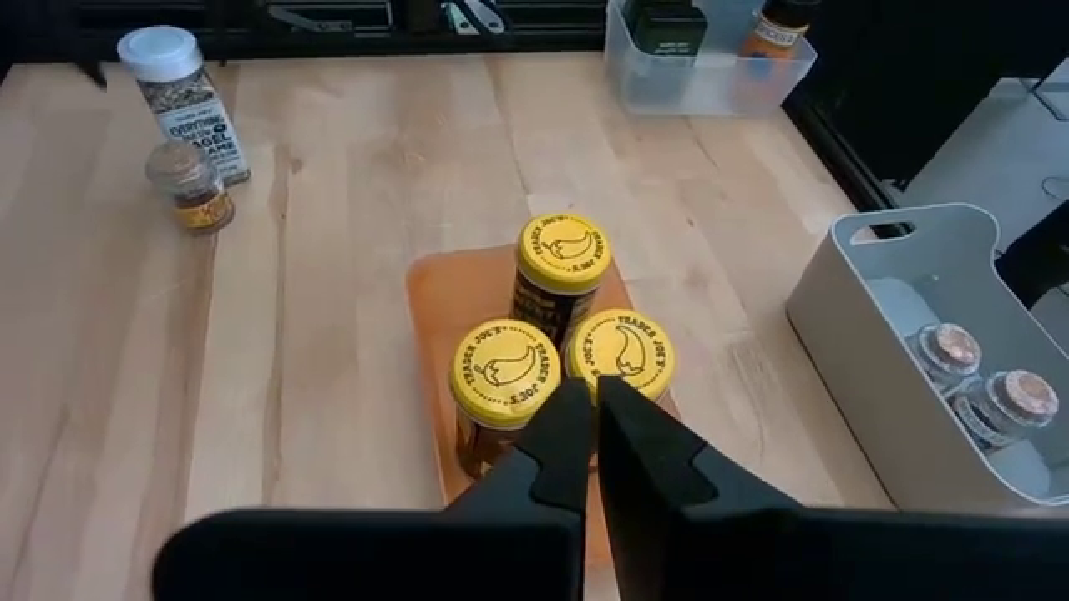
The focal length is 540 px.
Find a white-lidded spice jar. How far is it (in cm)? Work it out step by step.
Position in the image: (161, 57)
Edge pixels: (157, 121), (216, 92)
Span in the image = √((216 − 157)² + (121 − 92)²) = 66 px
True span ≈ 4.2 cm
Depth = focal length × true span ÷ span in the image = 540 × 4.2 ÷ 66 = 34.4 cm
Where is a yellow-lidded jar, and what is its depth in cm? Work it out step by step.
Position in the image: (622, 348)
Edge pixels: (566, 351), (675, 357)
Span in the image = √((675 − 566)² + (357 − 351)²) = 109 px
True span ≈ 5.0 cm
Depth = focal length × true span ÷ span in the image = 540 × 5.0 ÷ 109 = 24.8 cm
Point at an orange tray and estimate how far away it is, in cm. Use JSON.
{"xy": [458, 281], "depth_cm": 32.0}
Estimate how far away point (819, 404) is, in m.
0.372
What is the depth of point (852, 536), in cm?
3.5
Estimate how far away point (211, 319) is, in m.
0.354
